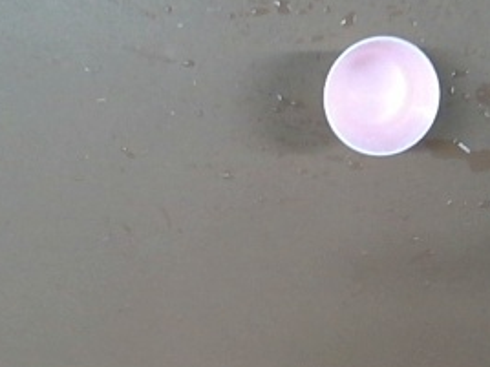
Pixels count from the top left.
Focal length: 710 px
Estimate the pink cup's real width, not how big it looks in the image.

~79 millimeters

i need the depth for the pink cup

~502 millimeters

